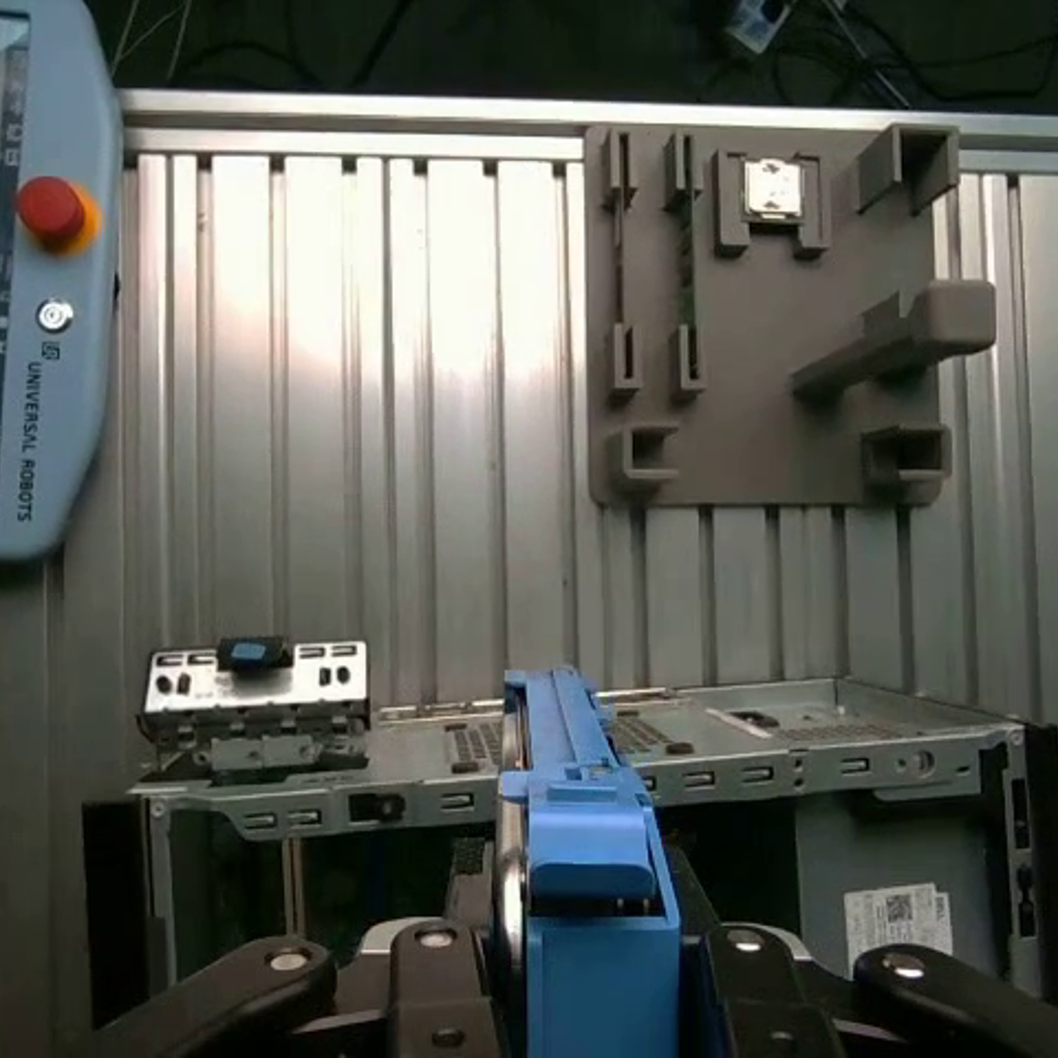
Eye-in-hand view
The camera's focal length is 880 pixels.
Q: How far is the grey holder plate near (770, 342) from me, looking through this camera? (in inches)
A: 20 inches
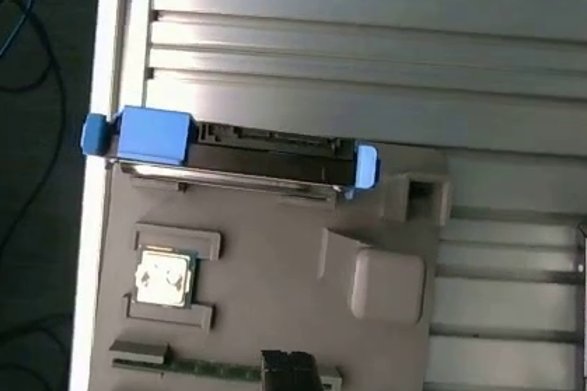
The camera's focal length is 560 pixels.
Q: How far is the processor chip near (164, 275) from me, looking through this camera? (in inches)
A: 14 inches
